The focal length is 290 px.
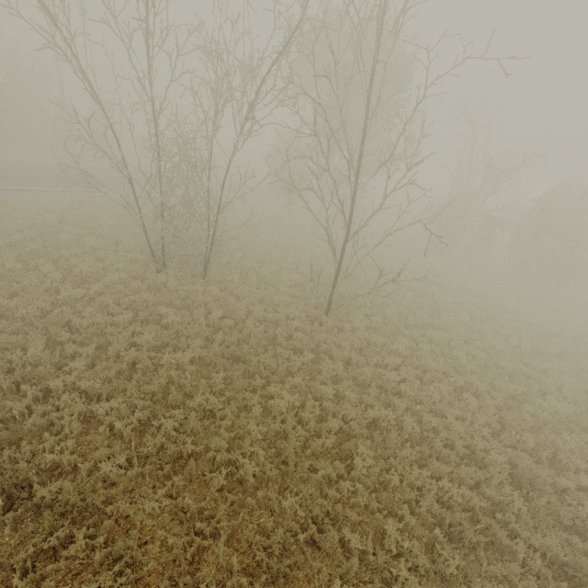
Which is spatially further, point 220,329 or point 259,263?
point 259,263

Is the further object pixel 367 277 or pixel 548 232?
pixel 548 232

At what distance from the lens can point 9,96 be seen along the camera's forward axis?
24.0 meters

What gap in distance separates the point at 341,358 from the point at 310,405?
223 cm

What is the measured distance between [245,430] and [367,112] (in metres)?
10.1

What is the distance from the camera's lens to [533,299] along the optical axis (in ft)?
63.5

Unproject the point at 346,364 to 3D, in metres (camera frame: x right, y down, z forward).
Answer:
(1.95, 2.59, 10.84)

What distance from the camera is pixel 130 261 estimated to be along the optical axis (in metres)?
13.9

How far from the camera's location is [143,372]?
28.6ft

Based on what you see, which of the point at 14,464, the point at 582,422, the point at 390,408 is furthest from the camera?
the point at 582,422

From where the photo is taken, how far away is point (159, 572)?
518 cm

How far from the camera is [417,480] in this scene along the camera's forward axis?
24.2ft

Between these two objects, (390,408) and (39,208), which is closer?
(390,408)

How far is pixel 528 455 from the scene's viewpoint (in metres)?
8.44

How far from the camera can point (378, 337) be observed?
11.9m

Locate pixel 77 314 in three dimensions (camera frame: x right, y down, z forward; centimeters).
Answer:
(-719, 69, 977)

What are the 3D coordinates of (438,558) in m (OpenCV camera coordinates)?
(2.97, 5.43, 6.04)

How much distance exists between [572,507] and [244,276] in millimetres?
13318

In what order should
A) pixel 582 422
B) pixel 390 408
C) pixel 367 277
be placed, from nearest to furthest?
pixel 390 408, pixel 582 422, pixel 367 277

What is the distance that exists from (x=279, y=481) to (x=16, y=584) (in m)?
4.60

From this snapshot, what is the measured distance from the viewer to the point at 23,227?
1416cm

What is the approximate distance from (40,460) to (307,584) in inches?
225

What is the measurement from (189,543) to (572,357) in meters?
16.9
